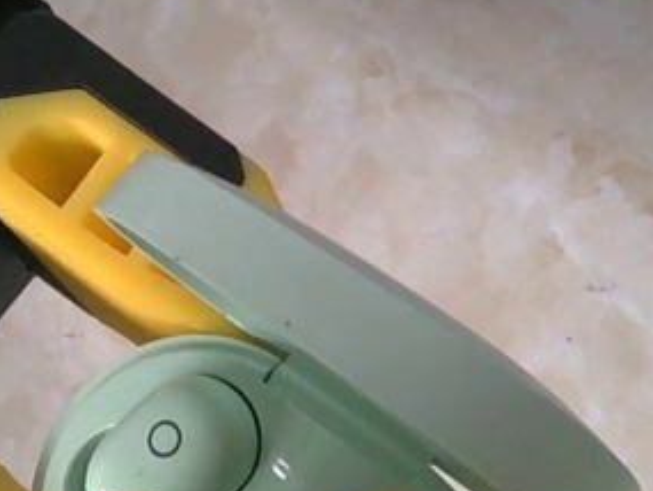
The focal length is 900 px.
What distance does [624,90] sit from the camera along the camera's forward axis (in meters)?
0.332

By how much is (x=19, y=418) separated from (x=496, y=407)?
0.396 metres

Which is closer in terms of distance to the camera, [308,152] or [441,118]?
[441,118]

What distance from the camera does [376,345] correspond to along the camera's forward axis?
0.087m

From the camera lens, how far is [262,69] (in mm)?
407

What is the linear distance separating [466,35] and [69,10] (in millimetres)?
227

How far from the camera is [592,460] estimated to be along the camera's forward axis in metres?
0.086

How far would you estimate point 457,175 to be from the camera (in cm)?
35.5

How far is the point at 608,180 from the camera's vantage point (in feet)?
1.080

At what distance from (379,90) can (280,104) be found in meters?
0.047

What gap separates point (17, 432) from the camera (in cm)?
43.6

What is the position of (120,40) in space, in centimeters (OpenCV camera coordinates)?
(-10.6, -10.5, 45.1)

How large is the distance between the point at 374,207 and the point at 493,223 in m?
0.050

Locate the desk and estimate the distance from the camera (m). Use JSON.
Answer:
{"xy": [482, 10], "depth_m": 0.363}

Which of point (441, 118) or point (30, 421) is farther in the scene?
point (30, 421)

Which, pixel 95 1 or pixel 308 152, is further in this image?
pixel 95 1

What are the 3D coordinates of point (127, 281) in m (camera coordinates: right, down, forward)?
(-0.025, 0.004, 0.110)

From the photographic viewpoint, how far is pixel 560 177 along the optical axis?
1.106 ft
